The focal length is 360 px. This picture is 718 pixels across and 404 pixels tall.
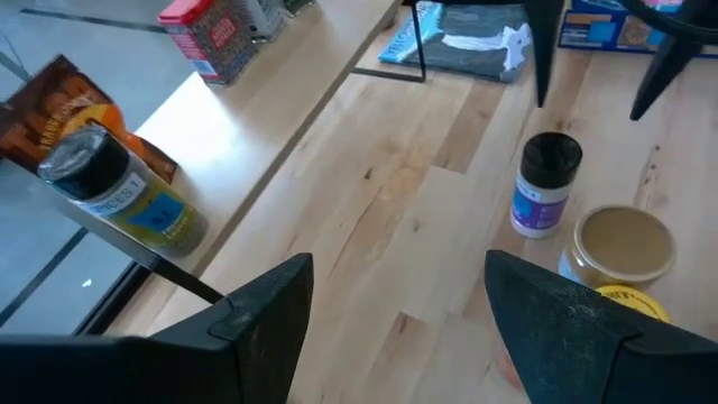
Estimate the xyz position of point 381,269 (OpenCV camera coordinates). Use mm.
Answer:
(22, 70, 396)

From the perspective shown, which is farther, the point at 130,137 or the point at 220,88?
the point at 220,88

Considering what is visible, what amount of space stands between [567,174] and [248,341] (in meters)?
0.300

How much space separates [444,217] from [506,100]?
0.194 m

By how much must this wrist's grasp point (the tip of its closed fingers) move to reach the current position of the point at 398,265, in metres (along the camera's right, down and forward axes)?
(0.030, 0.046, 0.284)

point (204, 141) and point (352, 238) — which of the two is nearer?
point (204, 141)

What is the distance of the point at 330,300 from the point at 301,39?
0.292m

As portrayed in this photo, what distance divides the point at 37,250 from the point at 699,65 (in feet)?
8.044

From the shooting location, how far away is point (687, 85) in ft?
1.392

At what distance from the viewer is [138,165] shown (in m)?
0.230

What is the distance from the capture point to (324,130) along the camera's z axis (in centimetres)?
53.6

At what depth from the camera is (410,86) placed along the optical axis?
1.776 feet

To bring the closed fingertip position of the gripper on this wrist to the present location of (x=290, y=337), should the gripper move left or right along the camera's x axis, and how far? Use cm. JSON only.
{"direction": "left", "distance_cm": 2.7}

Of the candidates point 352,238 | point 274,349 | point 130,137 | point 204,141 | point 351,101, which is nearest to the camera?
point 274,349

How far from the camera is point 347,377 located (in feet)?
1.134

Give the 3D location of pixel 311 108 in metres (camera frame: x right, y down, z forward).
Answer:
(-0.047, -0.091, 0.341)

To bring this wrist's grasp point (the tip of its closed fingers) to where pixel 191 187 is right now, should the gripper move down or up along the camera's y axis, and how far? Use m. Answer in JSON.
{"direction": "up", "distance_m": 0.034}

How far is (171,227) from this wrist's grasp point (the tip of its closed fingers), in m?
0.210

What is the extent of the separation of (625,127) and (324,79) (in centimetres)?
34.7

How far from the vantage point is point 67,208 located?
0.306m

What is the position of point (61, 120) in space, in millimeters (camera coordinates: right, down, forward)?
(-212, -59, 253)

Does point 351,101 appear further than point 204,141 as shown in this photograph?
Yes

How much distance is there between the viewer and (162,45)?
2.652 metres

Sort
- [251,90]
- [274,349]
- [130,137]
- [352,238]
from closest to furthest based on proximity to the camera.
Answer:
1. [274,349]
2. [130,137]
3. [251,90]
4. [352,238]

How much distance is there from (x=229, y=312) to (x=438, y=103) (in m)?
0.486

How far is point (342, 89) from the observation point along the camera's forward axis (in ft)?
1.896

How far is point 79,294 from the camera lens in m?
1.558
